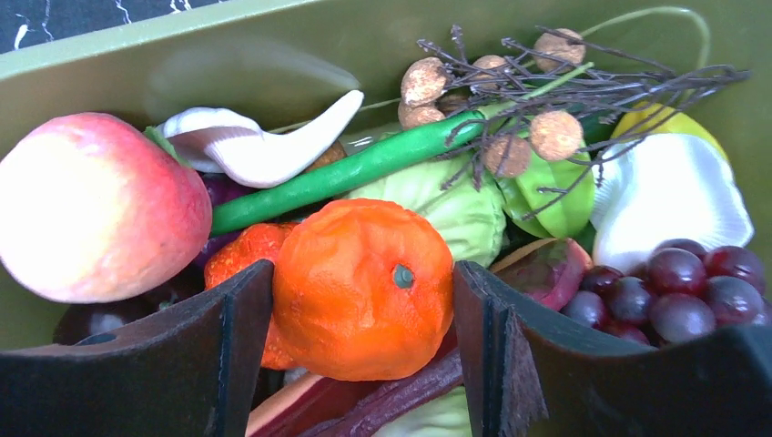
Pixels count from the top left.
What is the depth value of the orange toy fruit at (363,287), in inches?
5.0 in.
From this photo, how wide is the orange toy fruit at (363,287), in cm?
6.2 cm.
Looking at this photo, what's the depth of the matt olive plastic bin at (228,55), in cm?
14.8 cm.
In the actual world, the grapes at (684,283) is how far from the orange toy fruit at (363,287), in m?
0.131 m.
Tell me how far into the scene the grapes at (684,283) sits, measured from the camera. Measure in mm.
157 mm.
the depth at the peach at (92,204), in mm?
128 mm.
